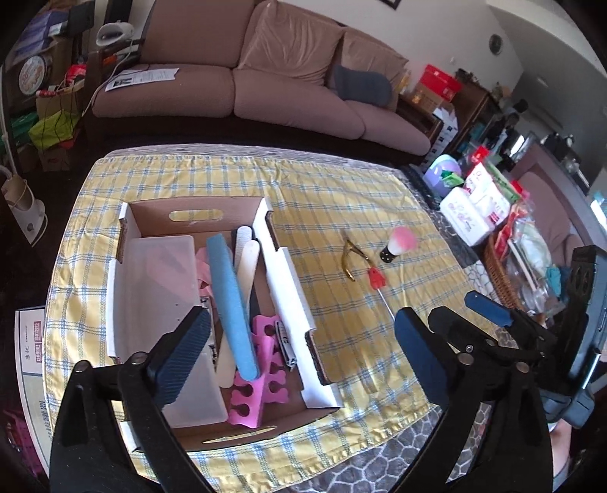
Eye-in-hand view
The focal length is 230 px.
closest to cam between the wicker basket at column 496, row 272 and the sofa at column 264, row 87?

I'd say the wicker basket.

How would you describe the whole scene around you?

This looks like a living room with a table in front of a brown sofa. On the table's yellow plaid cloth is an open box holding a translucent plastic container, a blue strip and pink pieces, while a pink-topped brush and a red-handled tool lie beside it. Assorted household items are piled along both sides of the room.

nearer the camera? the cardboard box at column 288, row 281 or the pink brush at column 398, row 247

The cardboard box, it seems.

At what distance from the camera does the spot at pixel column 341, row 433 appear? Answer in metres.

I'd say 0.190m.

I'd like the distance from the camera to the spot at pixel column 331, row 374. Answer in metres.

0.236m, roughly.

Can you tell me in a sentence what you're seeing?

I see my black gripper arms over a table with a yellow plaid cloth, an open cardboard box of assorted items and a few small things beside it, with a brown sofa behind.

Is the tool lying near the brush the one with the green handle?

No, the tool near the brush has a red handle.

